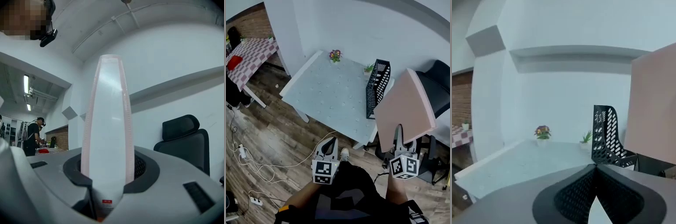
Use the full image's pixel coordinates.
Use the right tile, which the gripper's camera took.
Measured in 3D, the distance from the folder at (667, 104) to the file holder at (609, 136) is thirty-eight centimetres.
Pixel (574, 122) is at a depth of eighty-eight centimetres.
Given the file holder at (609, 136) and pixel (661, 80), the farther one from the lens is the file holder at (609, 136).
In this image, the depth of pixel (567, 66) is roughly eighty-seven centimetres.
